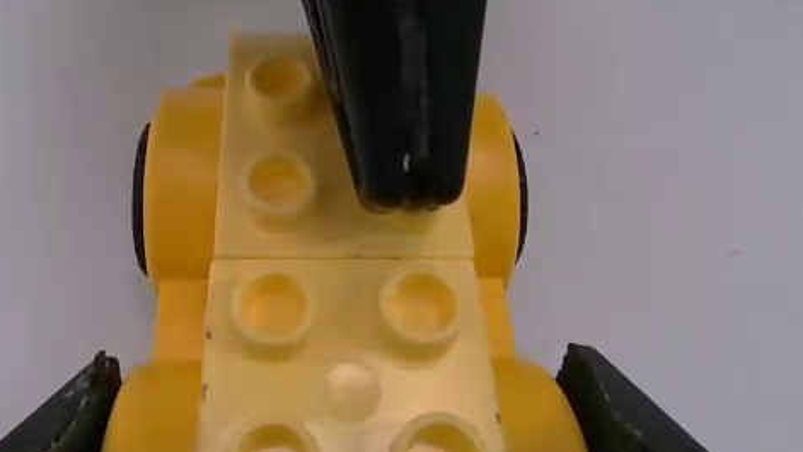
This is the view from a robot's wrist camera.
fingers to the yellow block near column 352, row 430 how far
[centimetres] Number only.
2.7
